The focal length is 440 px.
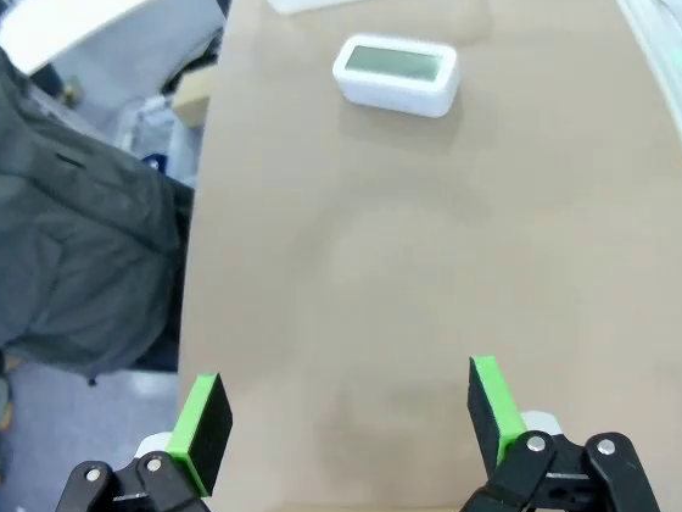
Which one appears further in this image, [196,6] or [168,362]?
[196,6]

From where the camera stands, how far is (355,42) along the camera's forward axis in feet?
1.596

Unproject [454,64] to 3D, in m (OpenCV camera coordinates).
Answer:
(0.124, -0.208, 0.440)

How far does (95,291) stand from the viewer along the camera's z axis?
53.4 cm

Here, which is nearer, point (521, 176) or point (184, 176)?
point (521, 176)

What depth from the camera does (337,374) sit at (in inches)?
16.73

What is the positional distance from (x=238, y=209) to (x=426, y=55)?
0.282 m

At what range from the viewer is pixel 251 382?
0.449m

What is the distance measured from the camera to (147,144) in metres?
1.927

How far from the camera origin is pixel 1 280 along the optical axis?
41.3cm

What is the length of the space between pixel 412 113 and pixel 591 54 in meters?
0.244

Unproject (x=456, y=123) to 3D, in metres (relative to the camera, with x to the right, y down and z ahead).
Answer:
(0.129, -0.148, 0.469)

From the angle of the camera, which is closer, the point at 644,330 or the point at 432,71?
the point at 644,330

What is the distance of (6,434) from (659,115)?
2.762 metres

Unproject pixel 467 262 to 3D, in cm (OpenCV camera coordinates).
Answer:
(12.3, 0.7, 42.1)

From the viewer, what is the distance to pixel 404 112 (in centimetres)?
49.1

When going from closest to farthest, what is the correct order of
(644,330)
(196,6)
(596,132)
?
(644,330)
(596,132)
(196,6)

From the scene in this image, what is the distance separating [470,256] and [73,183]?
1.608 ft

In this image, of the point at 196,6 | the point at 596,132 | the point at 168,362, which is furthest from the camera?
the point at 196,6

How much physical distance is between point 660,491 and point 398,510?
257mm

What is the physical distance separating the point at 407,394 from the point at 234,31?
584 mm

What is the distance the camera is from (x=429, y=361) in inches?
15.89

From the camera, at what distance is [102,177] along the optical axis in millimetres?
545
